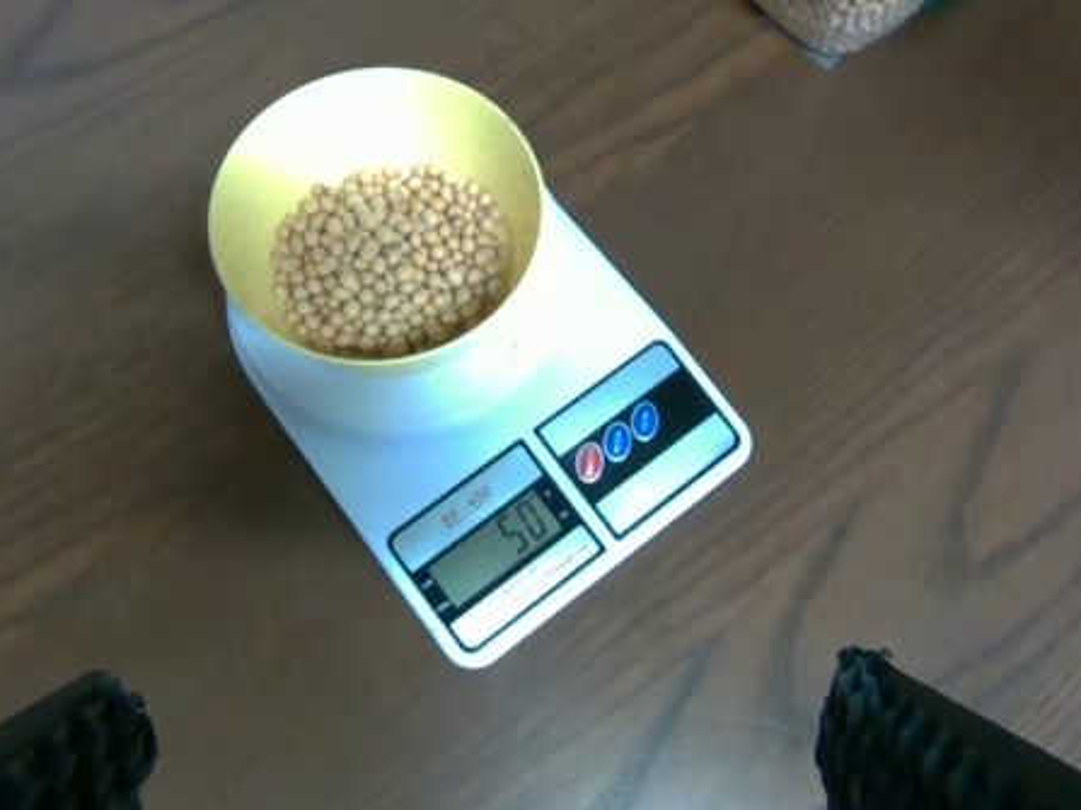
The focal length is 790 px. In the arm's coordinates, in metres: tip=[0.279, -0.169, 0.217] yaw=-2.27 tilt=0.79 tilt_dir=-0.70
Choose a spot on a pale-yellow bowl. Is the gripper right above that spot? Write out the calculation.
Pale-yellow bowl: pixel (255, 175)
Where the gripper would land: (481, 710)
Offset right in the image ≈ -0.086 m
Offset up in the image ≈ 0.189 m
Image right, in the arm's axes = (cos(yaw), sin(yaw)) = (cos(-2.27), sin(-2.27)) = (-0.644, -0.765)
Image up, in the arm's axes = (-sin(yaw), cos(yaw)) = (0.765, -0.644)
Move = offset right · image right + offset up · image up = -0.086 · (-0.644, -0.765) + 0.189 · (0.765, -0.644) = (0.200, -0.056) m
Target = tip + move = (0.279, -0.169) + (0.200, -0.056) = (0.479, -0.225) m
Distance to move = √(0.200² + (-0.056)²) = 0.208 m
Lined up (within 0.02 m)? 0.208 ≥ 0.02, so no
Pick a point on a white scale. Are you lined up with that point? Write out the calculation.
White scale: pixel (649, 436)
Where the gripper would land: (481, 710)
Offset right in the image ≈ 0.068 m
Offset up in the image ≈ 0.106 m
Image right, in the arm's axes = (cos(yaw), sin(yaw)) = (cos(-2.27), sin(-2.27)) = (-0.644, -0.765)
Image up, in the arm's axes = (-sin(yaw), cos(yaw)) = (0.765, -0.644)
Move = offset right · image right + offset up · image up = 0.068 · (-0.644, -0.765) + 0.106 · (0.765, -0.644) = (0.037, -0.120) m
Target = tip + move = (0.279, -0.169) + (0.037, -0.120) = (0.316, -0.289) m
Distance to move = √(0.037² + (-0.120)²) = 0.126 m
Lined up (within 0.02 m)? 0.126 ≥ 0.02, so no
